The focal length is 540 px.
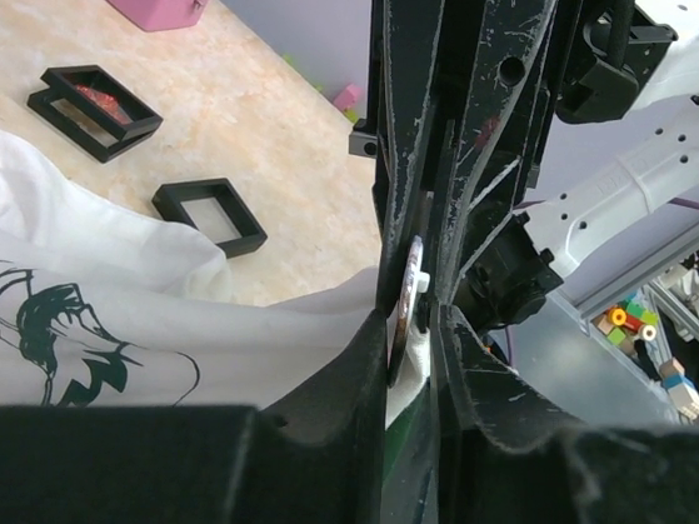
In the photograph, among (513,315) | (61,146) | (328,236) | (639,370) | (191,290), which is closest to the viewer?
(191,290)

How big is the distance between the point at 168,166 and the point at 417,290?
39.3 centimetres

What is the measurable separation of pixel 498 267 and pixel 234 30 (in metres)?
0.477

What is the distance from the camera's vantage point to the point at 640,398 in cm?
82.7

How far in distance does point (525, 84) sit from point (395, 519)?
13.21 inches

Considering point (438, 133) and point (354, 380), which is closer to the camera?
point (354, 380)

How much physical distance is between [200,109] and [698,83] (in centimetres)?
45.6

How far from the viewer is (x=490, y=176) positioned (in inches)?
7.49

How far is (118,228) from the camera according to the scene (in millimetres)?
421

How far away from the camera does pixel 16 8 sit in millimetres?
498

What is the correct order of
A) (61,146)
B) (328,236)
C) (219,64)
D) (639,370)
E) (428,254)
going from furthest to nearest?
(639,370)
(219,64)
(328,236)
(61,146)
(428,254)

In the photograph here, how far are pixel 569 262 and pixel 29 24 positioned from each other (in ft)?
1.719

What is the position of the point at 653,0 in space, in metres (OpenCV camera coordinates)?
(0.189, -0.163, 0.309)

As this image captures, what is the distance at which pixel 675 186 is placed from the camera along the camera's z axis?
17.69 inches

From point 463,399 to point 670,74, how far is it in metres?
0.321

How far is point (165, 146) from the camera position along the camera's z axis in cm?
50.7

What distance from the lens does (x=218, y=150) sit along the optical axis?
550mm

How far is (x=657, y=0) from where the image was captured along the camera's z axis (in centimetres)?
31.0

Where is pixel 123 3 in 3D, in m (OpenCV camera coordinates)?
(-0.233, -0.269, 0.583)

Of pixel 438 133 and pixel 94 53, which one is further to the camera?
pixel 94 53

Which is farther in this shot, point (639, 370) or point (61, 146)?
point (639, 370)

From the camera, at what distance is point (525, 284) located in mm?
495

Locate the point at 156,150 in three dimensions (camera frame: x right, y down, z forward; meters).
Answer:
(-0.167, -0.098, 0.496)
